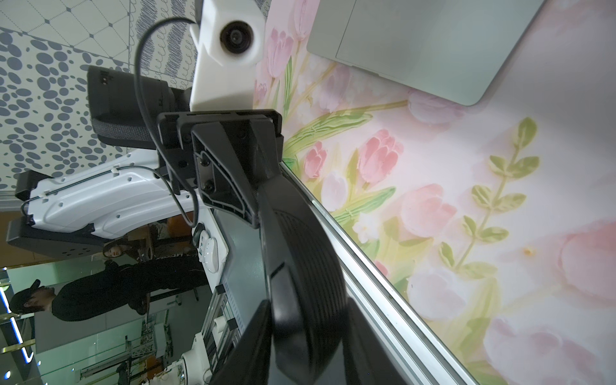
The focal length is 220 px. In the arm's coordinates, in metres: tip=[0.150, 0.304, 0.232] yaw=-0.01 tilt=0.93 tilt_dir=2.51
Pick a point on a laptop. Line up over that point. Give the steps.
Laptop: pixel (439, 46)
Spot straight below the gripper: (450, 240)
Offset right in the image ≈ -0.005 m
Offset up in the image ≈ 0.207 m
Image right, in the arm's axes = (cos(yaw), sin(yaw)) = (cos(-0.01), sin(-0.01)) = (1.000, -0.010)
Image up, in the arm's axes = (-sin(yaw), cos(yaw)) = (0.010, 1.000)
Move = offset right * image right + offset up * image up = -0.005 * (1.000, -0.010) + 0.207 * (0.010, 1.000) = (-0.003, 0.207) m
New position = tip + move = (0.150, 0.304) + (-0.003, 0.207) = (0.147, 0.511) m
Length of the move = sqrt((-0.003)^2 + 0.207^2) = 0.207 m
Already lined up (within 0.02 m)? 0.207 >= 0.02, so no
